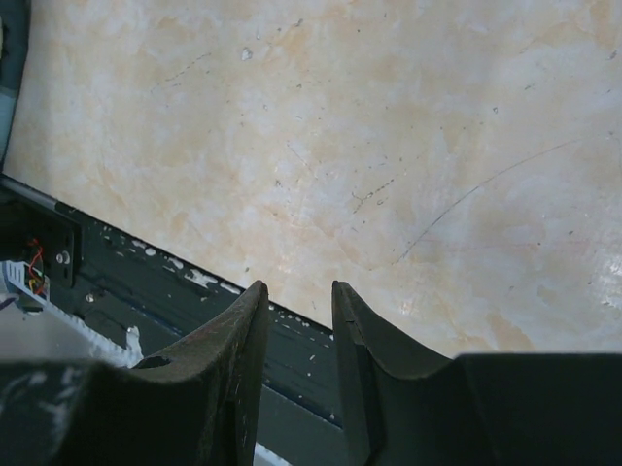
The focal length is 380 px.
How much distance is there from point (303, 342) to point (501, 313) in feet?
0.43

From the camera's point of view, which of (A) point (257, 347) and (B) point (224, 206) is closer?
(A) point (257, 347)

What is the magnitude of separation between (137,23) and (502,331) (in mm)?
343

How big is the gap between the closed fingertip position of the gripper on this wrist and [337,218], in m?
0.10

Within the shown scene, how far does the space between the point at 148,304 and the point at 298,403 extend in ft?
0.54

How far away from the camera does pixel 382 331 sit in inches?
3.62

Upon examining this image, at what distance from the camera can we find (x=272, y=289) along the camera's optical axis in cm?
27.9

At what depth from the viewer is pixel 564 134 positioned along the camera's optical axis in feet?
0.59

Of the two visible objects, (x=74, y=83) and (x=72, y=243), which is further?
(x=72, y=243)

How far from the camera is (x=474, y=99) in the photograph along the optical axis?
19.7cm

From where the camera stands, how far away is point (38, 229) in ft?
1.31

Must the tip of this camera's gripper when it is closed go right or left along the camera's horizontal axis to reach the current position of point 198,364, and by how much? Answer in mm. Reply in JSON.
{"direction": "left", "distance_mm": 17}

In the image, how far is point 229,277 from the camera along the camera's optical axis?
0.30 metres

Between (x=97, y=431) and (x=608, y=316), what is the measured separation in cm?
22.5

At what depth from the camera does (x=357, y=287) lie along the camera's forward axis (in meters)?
0.25

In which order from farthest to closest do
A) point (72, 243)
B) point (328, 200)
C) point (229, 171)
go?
point (72, 243) → point (229, 171) → point (328, 200)

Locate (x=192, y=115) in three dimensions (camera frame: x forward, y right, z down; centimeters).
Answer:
(28.9, -9.0, -9.2)

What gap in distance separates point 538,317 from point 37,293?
49.3 centimetres

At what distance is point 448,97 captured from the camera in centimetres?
20.3

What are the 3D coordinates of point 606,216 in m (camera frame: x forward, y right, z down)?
(0.179, 0.141, -0.010)

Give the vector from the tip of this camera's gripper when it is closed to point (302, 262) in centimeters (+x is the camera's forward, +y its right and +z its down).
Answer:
(11.4, -0.2, -0.2)

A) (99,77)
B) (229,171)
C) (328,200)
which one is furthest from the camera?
(99,77)

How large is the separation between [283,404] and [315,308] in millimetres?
82

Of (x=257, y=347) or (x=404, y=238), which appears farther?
(x=404, y=238)

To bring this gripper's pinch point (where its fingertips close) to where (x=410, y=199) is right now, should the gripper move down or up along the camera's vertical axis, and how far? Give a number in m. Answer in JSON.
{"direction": "up", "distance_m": 0.041}

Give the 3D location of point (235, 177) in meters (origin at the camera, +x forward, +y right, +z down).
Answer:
(0.278, -0.055, -0.043)

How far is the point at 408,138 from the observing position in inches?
8.51
